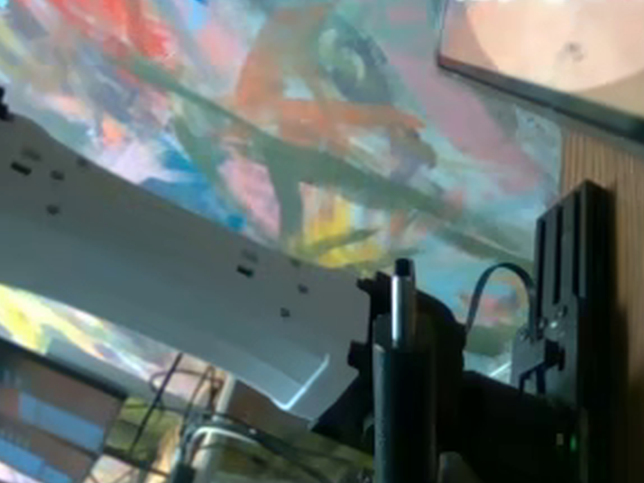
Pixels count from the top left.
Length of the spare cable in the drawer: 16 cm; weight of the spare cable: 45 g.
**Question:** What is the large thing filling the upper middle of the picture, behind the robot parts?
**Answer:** It is a colorful surface covered in abstract, painted-looking brushstrokes.

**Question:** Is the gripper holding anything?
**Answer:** No object can clearly be seen held in the gripper.

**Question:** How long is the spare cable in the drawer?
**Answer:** The spare cable in the drawer is 16 cm long.

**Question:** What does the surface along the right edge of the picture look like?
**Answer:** It looks like brown wood with a visible grain.

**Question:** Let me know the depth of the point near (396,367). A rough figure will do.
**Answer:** 86 mm

